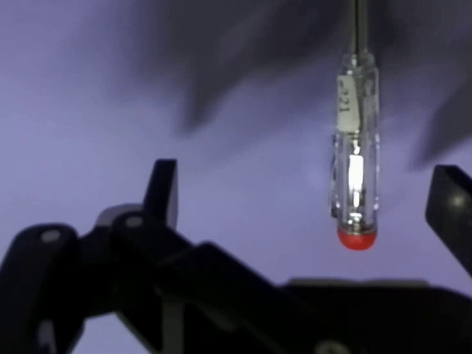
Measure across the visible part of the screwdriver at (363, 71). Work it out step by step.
Real span ~ 1.4 cm
Opposite edges: (339, 71), (378, 72)
Apparent span = sqrt((378 - 339)**2 + (72 - 71)**2) = 39 px
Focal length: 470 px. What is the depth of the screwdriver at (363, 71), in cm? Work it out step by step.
Depth = focal length * real span / apparent span = 470 * 1.4 / 39 = 16.9 cm
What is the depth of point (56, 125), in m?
0.196
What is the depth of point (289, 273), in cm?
21.0
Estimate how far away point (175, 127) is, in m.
0.189
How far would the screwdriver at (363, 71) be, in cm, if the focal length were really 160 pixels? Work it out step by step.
Depth = focal length * real span / apparent span = 160 * 1.4 / 39 = 5.7 cm
